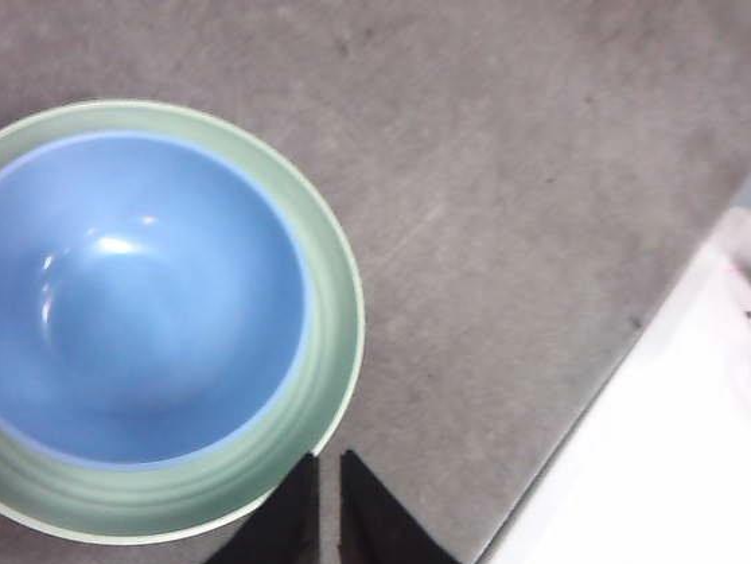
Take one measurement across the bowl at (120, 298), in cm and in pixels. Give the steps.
Actual size ≈ 13.9 cm
Opposite edges: (121, 131), (121, 467)
Apparent size = 467 - 131 = 336 px
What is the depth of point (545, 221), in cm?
38.9
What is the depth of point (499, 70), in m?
0.412
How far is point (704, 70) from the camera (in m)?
0.483
